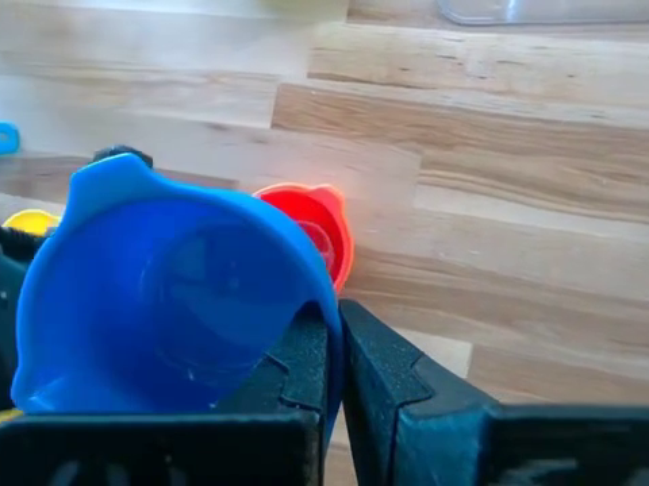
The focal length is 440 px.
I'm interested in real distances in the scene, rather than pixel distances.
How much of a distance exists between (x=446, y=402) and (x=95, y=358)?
0.094m

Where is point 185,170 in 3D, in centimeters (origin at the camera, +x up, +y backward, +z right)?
(5.9, -35.4, -11.4)

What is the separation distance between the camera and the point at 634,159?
31.0 centimetres

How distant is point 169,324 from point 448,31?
0.305m

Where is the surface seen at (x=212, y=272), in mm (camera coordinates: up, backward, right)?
(-9, -128, -33)

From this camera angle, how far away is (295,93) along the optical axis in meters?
0.345

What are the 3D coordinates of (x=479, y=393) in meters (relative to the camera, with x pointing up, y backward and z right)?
(-0.022, -0.065, 0.022)

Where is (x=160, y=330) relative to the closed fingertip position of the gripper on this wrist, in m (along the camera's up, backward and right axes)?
(-0.007, -0.018, -0.051)

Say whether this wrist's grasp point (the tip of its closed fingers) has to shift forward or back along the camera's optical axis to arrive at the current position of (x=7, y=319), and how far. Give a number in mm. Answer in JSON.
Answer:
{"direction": "forward", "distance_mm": 62}

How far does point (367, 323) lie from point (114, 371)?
73mm

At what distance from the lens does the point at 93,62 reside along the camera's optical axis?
14.69 inches

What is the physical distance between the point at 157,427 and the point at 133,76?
399 millimetres

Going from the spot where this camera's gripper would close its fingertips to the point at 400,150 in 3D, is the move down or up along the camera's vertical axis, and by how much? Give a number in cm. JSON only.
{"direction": "up", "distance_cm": 8.7}

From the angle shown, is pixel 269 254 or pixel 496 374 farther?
pixel 496 374

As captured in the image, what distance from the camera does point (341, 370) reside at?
0.297 feet

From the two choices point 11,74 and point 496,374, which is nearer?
point 496,374

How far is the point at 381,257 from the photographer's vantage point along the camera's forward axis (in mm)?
328

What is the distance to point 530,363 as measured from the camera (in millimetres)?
309

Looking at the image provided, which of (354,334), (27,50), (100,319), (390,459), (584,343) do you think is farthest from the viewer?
(27,50)

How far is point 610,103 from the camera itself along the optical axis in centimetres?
31.4

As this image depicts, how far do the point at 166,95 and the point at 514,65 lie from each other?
0.271 m

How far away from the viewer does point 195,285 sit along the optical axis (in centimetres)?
12.8

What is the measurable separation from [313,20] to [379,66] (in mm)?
67

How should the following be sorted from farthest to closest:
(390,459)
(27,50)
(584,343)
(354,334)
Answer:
(27,50) > (584,343) > (354,334) > (390,459)

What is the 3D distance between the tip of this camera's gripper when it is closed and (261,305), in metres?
0.028

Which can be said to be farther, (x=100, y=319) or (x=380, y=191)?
(x=380, y=191)

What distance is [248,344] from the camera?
0.130 meters
